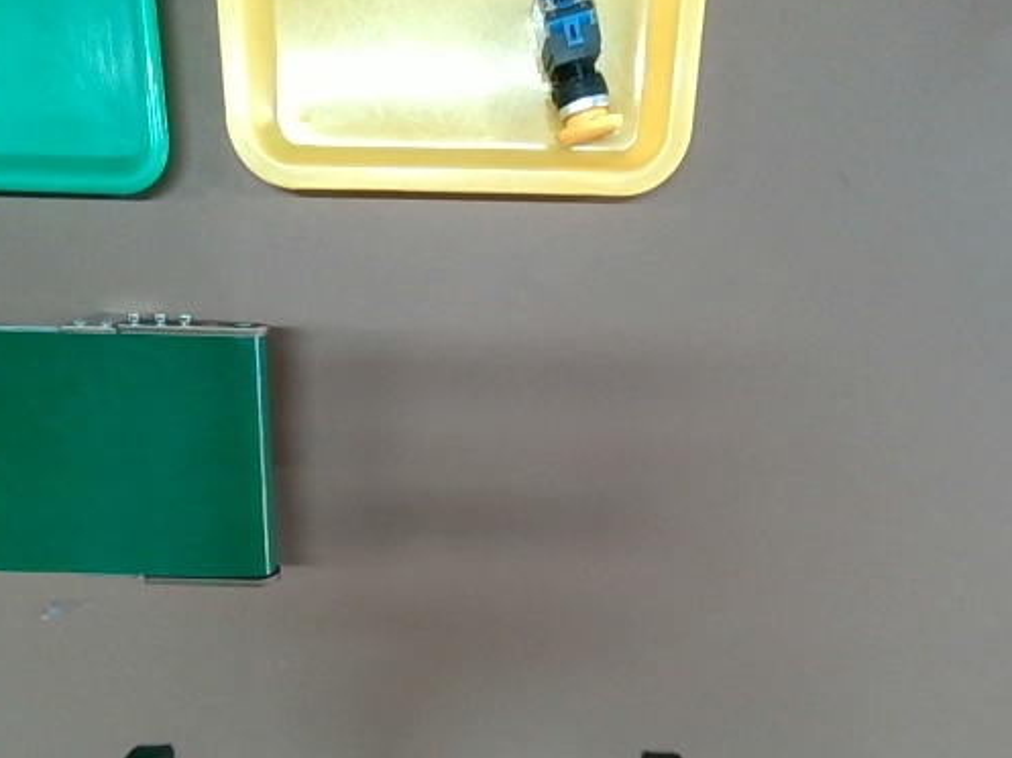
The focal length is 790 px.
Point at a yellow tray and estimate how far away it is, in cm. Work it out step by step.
Location: (383, 92)
Edge pixels: (227, 94), (695, 94)
Span in pixels = 695 - 227 = 468 px
Physical span ≈ 26.5 cm
Depth = focal length × physical span / span in pixels = 790 × 26.5 / 468 = 44.7 cm
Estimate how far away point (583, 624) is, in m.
0.583
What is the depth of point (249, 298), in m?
0.502
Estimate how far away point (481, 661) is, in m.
0.593
